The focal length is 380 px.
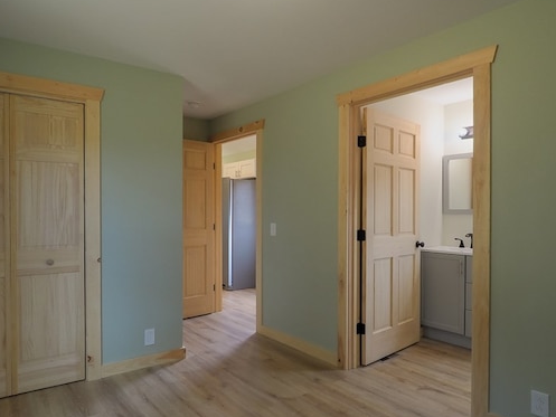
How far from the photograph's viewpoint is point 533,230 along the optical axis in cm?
210

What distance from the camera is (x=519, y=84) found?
7.09ft

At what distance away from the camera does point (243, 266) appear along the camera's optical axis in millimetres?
6083

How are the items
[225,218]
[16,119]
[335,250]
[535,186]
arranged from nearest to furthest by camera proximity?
[535,186] → [16,119] → [335,250] → [225,218]

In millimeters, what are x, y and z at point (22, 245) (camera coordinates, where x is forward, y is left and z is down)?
(2513, 1745, 253)

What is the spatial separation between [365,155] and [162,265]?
189 cm

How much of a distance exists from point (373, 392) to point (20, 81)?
10.6 feet

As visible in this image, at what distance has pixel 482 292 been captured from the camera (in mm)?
2272

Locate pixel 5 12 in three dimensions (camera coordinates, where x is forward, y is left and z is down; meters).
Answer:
(2.14, 1.57, -1.13)

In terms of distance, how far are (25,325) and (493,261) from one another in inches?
119

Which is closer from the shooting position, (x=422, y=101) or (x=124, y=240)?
(x=124, y=240)

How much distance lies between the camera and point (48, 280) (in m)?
2.61

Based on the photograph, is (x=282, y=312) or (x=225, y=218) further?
(x=225, y=218)

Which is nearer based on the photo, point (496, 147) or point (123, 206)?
point (496, 147)

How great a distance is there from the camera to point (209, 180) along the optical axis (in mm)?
4604

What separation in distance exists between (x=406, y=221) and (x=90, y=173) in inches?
106

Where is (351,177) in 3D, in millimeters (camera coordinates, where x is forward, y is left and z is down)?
(3060, -581, -247)

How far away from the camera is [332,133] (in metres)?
3.18

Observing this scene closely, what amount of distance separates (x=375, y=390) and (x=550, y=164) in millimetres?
1806

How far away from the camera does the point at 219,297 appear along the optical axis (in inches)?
186

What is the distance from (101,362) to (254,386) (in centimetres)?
118

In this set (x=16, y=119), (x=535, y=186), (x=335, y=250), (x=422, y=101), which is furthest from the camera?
(x=422, y=101)

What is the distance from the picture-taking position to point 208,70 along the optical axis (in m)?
3.09
